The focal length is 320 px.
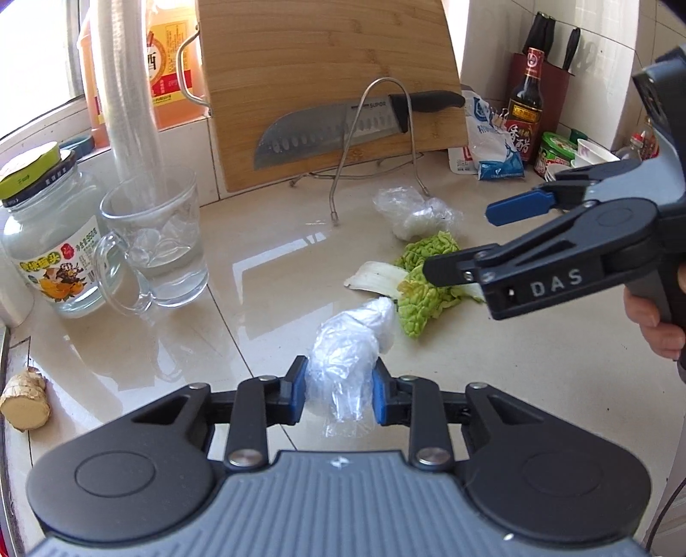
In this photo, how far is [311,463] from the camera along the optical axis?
58 mm

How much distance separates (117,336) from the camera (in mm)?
222

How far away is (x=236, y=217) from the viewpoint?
0.347 metres

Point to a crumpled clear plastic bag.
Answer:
(347, 347)

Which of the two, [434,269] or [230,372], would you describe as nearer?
[434,269]

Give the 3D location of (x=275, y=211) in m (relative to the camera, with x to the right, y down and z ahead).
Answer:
(-0.074, -0.089, 0.356)

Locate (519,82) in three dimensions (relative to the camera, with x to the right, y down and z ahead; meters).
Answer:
(0.360, -0.417, 0.470)

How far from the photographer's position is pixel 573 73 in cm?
42.6

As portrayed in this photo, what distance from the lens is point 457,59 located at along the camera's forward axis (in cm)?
43.8

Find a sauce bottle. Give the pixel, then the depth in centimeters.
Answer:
(525,116), 45.0 centimeters

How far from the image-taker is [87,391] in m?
0.182

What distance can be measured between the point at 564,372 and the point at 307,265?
9.83 inches

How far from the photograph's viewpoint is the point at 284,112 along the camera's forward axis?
27.2cm

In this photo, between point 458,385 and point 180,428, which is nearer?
point 180,428

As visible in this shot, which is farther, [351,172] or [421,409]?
[351,172]

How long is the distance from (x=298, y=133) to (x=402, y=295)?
18.4cm

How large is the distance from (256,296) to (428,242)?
16.3cm

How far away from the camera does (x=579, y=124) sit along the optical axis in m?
0.482

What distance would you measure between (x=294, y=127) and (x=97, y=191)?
0.196 metres
